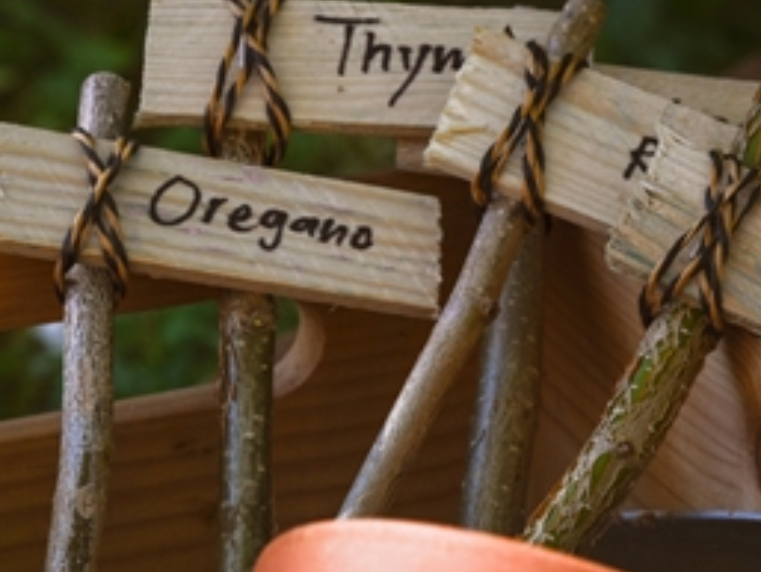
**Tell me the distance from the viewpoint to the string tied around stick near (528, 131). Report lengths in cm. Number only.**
66.9

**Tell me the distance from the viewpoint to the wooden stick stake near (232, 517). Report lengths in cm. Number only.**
68.6

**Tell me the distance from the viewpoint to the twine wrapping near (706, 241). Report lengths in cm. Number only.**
64.5

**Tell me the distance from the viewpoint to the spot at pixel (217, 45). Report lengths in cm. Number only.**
69.7

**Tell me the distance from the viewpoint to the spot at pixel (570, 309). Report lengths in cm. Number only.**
76.3

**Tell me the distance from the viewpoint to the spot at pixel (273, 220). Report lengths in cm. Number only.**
68.1

